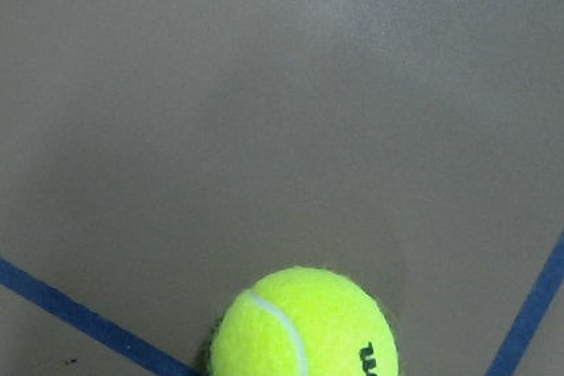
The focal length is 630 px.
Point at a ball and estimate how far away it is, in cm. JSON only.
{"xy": [304, 364], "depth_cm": 20.2}
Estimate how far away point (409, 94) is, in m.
0.271
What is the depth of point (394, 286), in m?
0.266
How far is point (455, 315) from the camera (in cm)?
26.5
